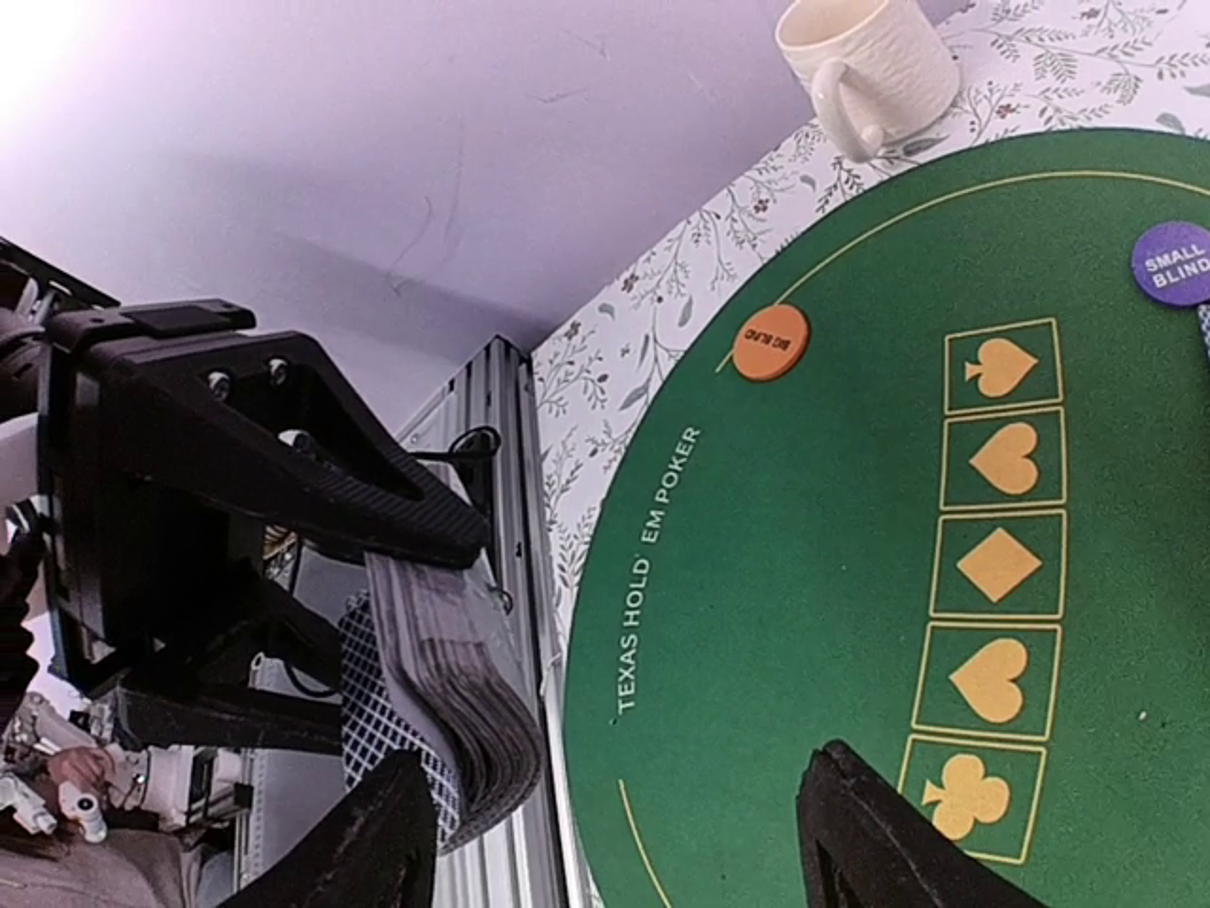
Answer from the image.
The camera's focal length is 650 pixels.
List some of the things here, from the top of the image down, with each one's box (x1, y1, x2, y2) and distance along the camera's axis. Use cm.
- white mug: [775, 0, 960, 163]; 31.2 cm
- green poker mat: [565, 131, 1210, 908]; 25.3 cm
- orange poker chip: [734, 305, 811, 382]; 35.4 cm

